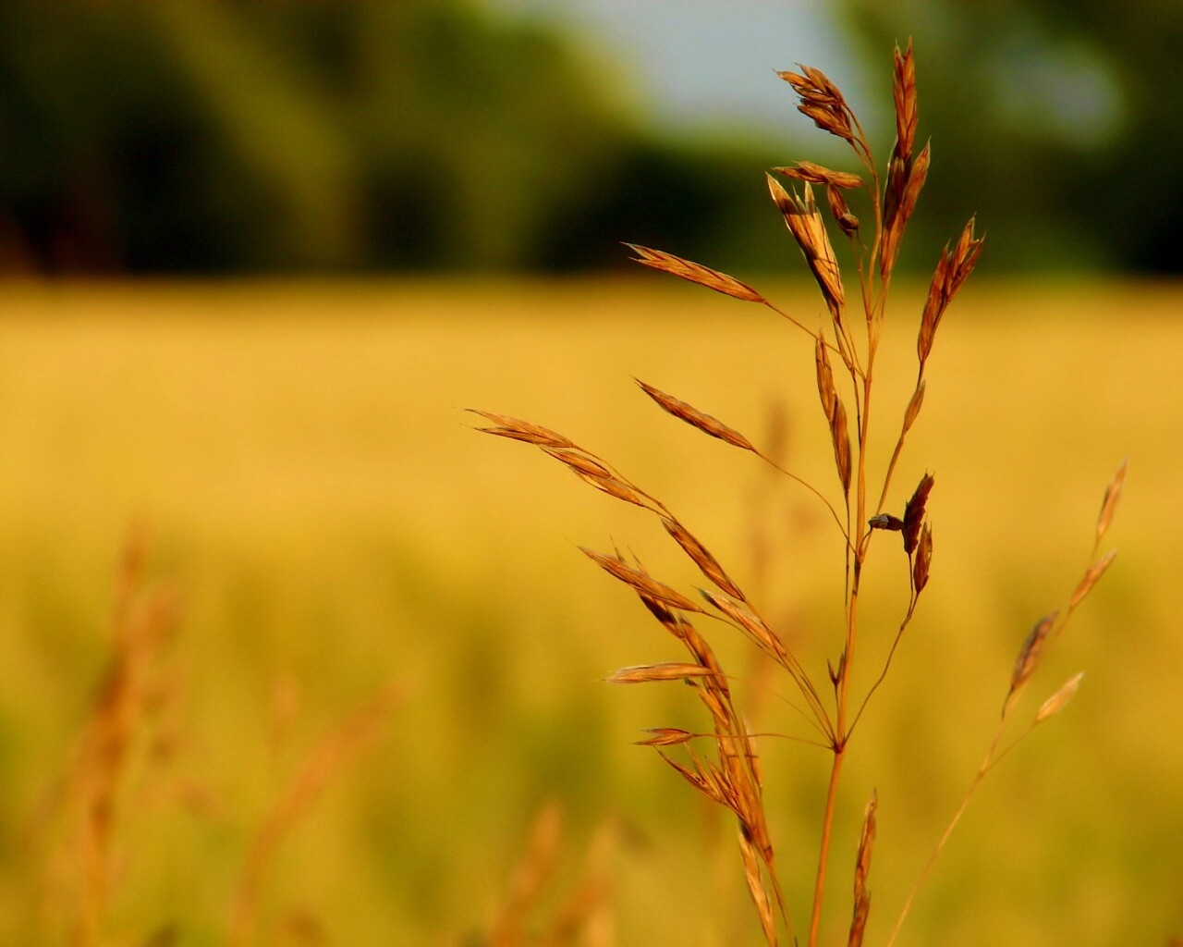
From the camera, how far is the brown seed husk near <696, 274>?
8.5 inches

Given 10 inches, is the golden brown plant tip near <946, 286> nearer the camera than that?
Yes

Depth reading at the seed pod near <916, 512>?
8.4 inches

